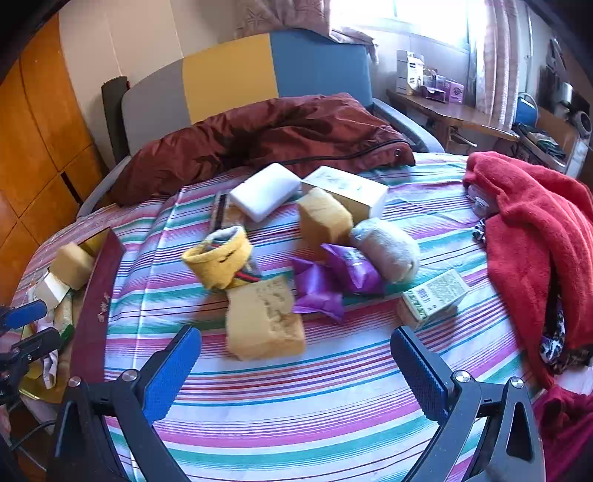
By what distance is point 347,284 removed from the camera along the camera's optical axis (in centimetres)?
19.1

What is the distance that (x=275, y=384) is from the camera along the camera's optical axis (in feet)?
0.559

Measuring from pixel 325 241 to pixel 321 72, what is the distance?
0.820 m

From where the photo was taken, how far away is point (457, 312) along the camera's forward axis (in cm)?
18.6

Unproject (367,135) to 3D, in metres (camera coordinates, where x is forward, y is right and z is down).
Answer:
(0.344, 0.126, -0.219)

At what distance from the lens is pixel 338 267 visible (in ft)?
0.637

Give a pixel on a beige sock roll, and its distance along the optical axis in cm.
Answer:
[385, 248], 20.1 cm

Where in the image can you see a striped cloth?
(296, 408)

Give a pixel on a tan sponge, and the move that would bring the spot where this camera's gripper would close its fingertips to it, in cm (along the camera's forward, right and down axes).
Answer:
(265,321), offset (4.7, -2.5, 1.2)

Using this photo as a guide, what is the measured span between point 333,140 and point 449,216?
0.730ft

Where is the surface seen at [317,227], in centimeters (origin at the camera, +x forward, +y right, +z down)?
(22.3, 2.2, -3.2)

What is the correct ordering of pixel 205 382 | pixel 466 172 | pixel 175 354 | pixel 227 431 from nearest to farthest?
pixel 175 354
pixel 227 431
pixel 205 382
pixel 466 172

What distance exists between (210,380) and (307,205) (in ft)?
0.651

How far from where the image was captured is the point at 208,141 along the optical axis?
35.2 cm

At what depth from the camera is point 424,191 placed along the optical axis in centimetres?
31.2

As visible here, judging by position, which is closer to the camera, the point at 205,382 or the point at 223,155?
the point at 205,382

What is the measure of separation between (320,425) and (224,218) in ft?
0.859

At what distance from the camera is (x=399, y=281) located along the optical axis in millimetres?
195

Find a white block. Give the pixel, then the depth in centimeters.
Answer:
(265, 191), 29.9 centimeters

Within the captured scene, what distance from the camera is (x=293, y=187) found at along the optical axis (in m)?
0.313

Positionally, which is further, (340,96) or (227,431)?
(340,96)

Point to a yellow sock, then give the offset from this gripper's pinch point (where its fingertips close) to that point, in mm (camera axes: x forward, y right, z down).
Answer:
(218, 261), offset (63, -68, -35)

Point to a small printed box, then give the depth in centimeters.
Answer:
[433,299], 17.1 centimeters
